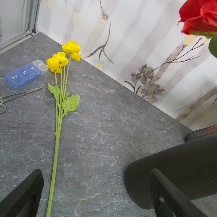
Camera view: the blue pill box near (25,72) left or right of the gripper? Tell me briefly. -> From the hand's current position, the blue pill box near (25,72) is to the left.
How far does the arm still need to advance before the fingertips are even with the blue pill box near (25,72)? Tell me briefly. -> The approach-axis offset between the TCP and the blue pill box near (25,72) is 26.2 cm.
